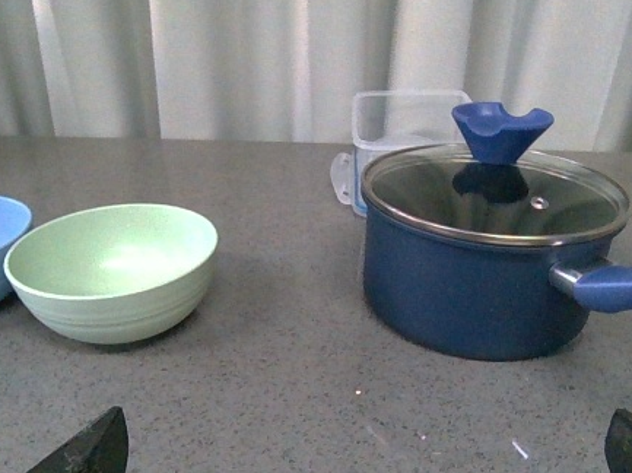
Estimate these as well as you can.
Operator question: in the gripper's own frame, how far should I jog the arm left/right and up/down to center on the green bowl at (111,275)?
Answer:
16.0 cm to the left / 14.0 cm down
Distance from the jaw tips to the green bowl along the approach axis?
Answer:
Approx. 31.4 cm
